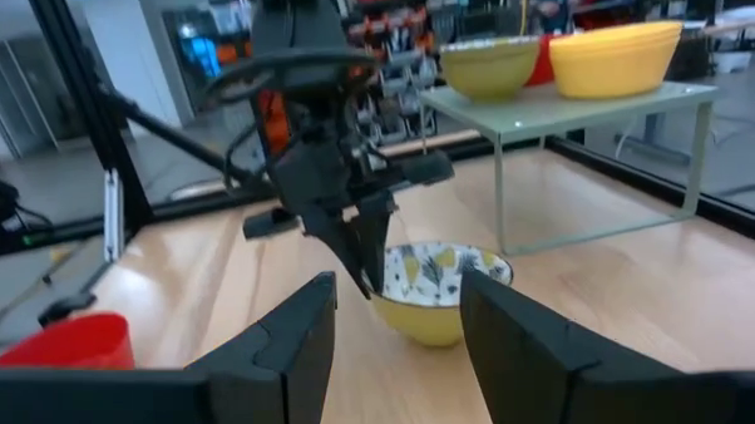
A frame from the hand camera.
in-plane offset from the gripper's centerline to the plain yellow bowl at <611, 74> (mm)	234 right, 48 up
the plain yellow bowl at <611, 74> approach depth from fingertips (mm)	313
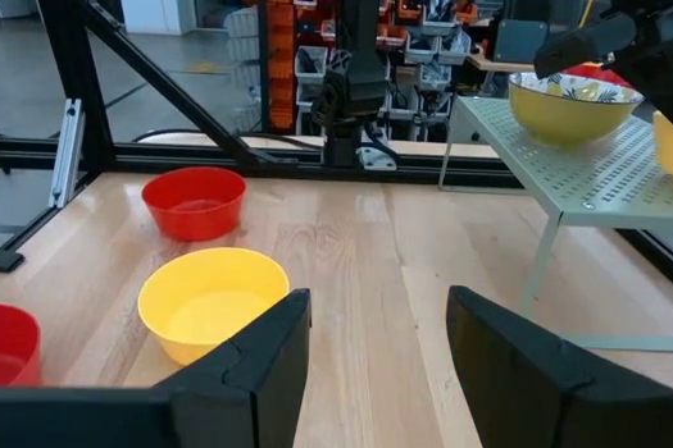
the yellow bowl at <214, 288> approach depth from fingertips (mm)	255
